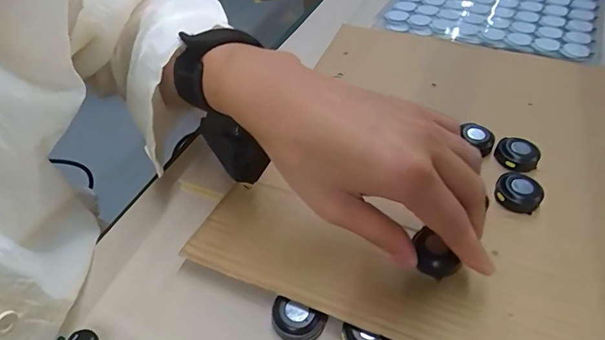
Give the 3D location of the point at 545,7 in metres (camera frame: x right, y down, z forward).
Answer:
(0.291, -0.195, 0.473)

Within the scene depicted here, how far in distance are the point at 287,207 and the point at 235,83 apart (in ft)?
0.341

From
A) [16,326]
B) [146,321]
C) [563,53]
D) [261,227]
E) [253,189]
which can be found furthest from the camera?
[563,53]

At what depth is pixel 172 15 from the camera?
266 millimetres

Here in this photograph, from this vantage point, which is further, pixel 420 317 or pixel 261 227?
pixel 261 227

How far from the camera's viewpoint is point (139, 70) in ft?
0.833

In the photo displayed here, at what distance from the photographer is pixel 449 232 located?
196 millimetres

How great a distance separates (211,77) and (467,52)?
0.326m

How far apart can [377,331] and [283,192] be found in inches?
4.70

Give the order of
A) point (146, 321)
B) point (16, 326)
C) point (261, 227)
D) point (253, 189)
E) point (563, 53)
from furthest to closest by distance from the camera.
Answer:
point (563, 53), point (253, 189), point (261, 227), point (146, 321), point (16, 326)

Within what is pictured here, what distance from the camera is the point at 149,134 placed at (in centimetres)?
25.4

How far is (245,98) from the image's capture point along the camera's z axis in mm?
213

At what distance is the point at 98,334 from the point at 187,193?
0.111 meters

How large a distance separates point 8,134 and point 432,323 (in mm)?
238

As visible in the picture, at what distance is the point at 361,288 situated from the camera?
229mm

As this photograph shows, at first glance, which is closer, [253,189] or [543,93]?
[253,189]

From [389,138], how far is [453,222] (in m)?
0.051

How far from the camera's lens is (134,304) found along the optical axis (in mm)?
242

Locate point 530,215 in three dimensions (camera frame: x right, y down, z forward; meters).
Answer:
(0.159, 0.032, 0.275)

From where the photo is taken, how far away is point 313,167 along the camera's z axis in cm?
19.7

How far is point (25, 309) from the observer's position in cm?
19.5

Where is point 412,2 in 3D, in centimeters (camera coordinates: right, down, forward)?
(13.7, -21.0, 49.5)

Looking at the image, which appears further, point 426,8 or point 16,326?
point 426,8
